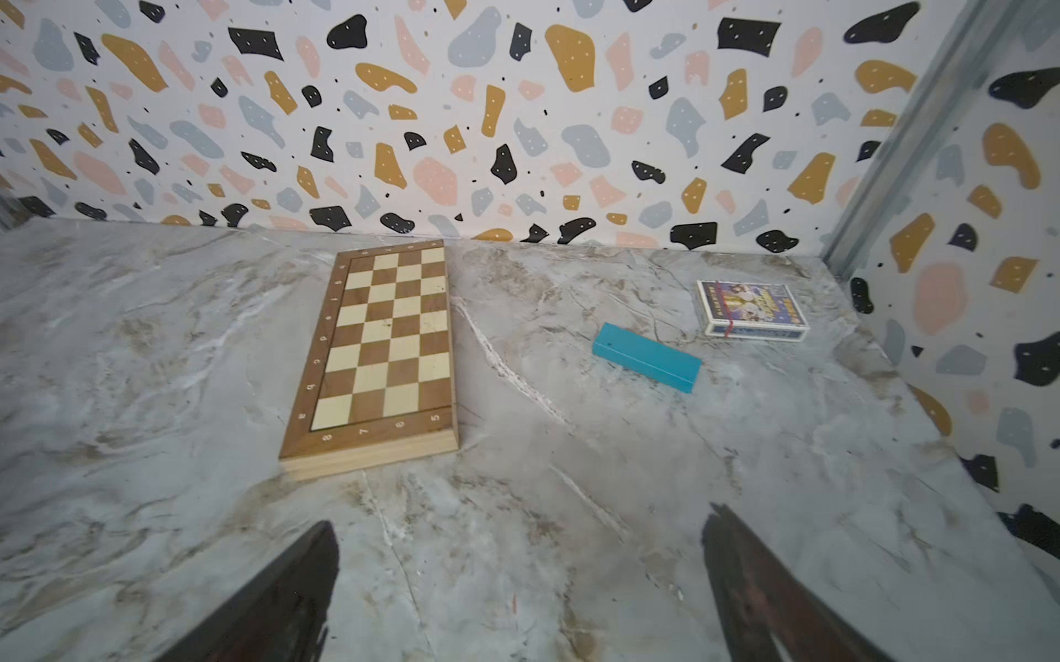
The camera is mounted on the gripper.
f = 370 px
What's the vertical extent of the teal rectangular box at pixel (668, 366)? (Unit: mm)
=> 15 millimeters.
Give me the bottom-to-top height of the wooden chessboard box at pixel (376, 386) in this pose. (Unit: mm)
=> 32 millimeters.
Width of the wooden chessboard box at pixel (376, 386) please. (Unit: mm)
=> 123 millimeters.
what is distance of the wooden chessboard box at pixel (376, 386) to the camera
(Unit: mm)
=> 292 millimeters.
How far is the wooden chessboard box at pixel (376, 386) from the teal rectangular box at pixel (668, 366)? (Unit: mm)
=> 241 millimeters.
